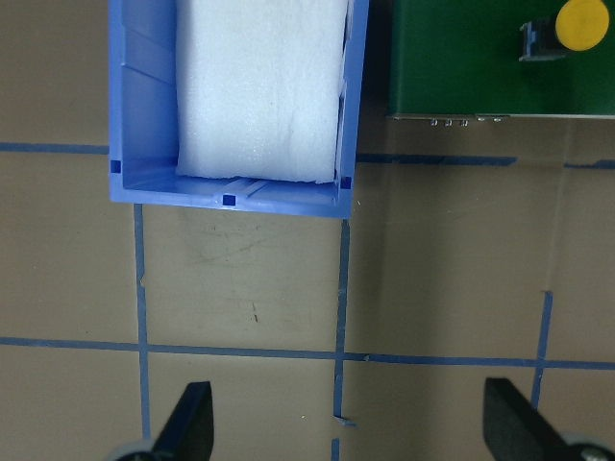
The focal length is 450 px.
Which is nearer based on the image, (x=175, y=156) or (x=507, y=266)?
(x=175, y=156)

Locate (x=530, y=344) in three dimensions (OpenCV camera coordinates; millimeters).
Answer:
(263, 134, 531)

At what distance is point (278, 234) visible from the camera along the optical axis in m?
0.513

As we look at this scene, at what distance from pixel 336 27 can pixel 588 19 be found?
21.4 cm

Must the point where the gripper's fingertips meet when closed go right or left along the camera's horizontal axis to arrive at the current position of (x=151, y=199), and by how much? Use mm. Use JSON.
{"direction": "left", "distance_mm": 142}

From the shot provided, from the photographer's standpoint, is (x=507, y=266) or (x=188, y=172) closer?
(x=188, y=172)

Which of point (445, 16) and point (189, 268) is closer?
point (445, 16)

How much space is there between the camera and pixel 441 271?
0.516m

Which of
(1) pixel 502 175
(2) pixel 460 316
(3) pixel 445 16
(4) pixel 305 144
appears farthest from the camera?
(2) pixel 460 316

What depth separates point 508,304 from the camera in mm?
522

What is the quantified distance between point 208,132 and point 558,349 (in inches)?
18.68

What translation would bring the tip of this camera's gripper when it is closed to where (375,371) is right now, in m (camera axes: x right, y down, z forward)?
(0.067, 0.112, 0.382)

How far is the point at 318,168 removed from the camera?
461 mm

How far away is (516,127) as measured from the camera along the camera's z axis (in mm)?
482

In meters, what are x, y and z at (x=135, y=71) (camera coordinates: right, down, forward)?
(-0.145, -0.133, 0.369)

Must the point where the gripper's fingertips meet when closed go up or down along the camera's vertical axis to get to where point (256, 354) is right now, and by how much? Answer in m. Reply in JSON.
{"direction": "down", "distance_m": 0.092}

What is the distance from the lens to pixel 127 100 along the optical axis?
361mm

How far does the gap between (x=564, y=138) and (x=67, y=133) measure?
54.8 centimetres

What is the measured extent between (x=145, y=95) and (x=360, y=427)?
1.483ft

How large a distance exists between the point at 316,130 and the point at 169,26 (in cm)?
17.3

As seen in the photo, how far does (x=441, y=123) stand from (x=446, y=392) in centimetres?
32.1

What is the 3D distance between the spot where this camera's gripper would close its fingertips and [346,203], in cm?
21.7

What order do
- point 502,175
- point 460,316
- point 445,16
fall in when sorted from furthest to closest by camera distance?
point 460,316 → point 502,175 → point 445,16

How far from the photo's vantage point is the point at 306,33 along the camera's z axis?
43.5 cm

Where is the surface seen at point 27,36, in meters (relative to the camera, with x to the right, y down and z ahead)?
(-0.305, -0.212, 0.478)

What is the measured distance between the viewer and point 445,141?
48.7cm

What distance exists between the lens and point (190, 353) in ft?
1.789
